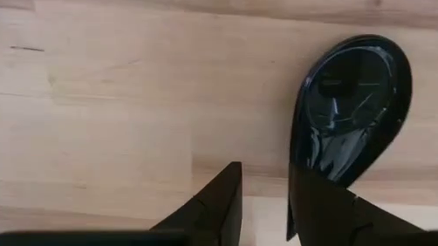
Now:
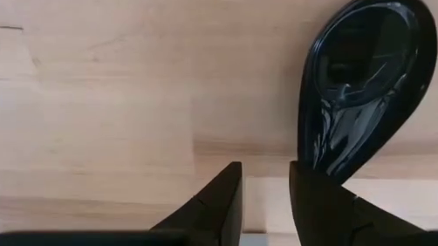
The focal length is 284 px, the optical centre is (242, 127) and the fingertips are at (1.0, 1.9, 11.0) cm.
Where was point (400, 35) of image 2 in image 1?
[381, 74]
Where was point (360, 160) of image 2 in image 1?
[347, 181]
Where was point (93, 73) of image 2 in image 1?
[103, 93]
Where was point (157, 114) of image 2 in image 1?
[159, 134]
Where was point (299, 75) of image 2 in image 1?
[292, 105]
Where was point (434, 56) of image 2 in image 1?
[410, 94]
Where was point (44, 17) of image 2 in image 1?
[65, 42]
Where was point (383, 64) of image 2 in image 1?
[365, 99]
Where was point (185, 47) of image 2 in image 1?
[190, 75]
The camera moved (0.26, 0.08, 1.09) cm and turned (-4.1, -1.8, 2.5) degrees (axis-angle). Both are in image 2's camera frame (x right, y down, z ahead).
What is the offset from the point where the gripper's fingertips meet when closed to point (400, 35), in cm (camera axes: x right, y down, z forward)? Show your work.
Match in image 1: (381, 74)
Lens distortion: small, but the point shifts too little to triangulate reliably
Depth by eye ≈ 10.1 cm
Right of the camera = (x − centre x) × depth ÷ focal length = (400 − 242) × 10.1 ÷ 284 = 5.6 cm
Down from the camera = (y − centre y) × depth ÷ focal length = (35 − 127) × 10.1 ÷ 284 = -3.3 cm
From the fingertips = (right, down, depth) − fingertips = (5.6, -3.3, 10.1) − (1.0, 1.9, 11.0) = (4.6, -5.2, -0.9) cm
Between the fingers? no
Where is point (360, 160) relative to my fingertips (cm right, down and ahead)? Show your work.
Match in image 1: (347, 181)
Lens distortion: small
With the camera's turn undone = (347, 181) rotated by (4.1, 1.8, -2.5) degrees = (358, 156)
Parallax in y = 156 − 160 = -4 px, too small to triangulate
Depth by eye ≈ 11.7 cm
Right of the camera = (x − centre x) × depth ÷ focal length = (360 − 242) × 11.7 ÷ 284 = 4.9 cm
Down from the camera = (y − centre y) × depth ÷ focal length = (160 − 127) × 11.7 ÷ 284 = 1.4 cm
From the fingertips = (right, down, depth) − fingertips = (4.9, 1.4, 11.7) − (1.0, 1.9, 11.0) = (3.9, -0.5, 0.7) cm
Between the fingers? maybe
